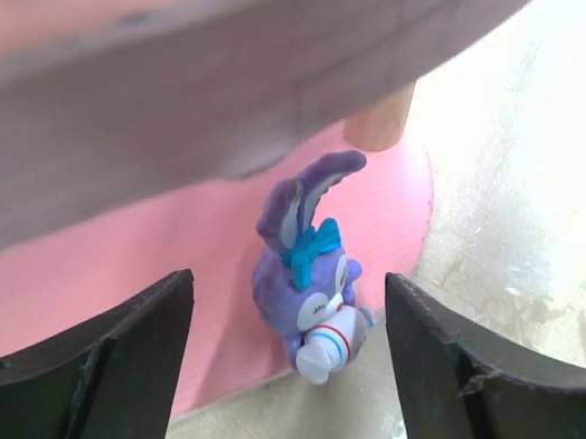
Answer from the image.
<question>How far is pixel column 290, row 371 from where the picture was taken?</question>
<answer>Pixel column 290, row 371 appears at a camera distance of 7.1 inches.</answer>
<question>Find the depth of pixel column 45, row 381.</question>
<answer>Pixel column 45, row 381 lies at roughly 2.7 inches from the camera.</answer>
<question>What is the depth value of pixel column 111, row 221?</question>
<answer>Pixel column 111, row 221 has a depth from the camera of 8.1 inches.</answer>
<question>I want to know how far pixel column 311, row 406 is from the camera.</question>
<answer>Pixel column 311, row 406 appears at a camera distance of 7.5 inches.</answer>
<question>Along the viewing direction, how far away is pixel column 229, row 191?</question>
<answer>Judging by eye, pixel column 229, row 191 is 8.1 inches from the camera.</answer>
<question>Tell me the distance from the viewpoint to pixel column 545, row 72.</question>
<answer>From the lens, pixel column 545, row 72 is about 10.1 inches away.</answer>
<question>Give the 3D distance separating pixel column 545, row 72 and pixel column 229, row 191.</question>
<answer>Taking depth into account, pixel column 545, row 72 and pixel column 229, row 191 are 8.2 inches apart.</answer>
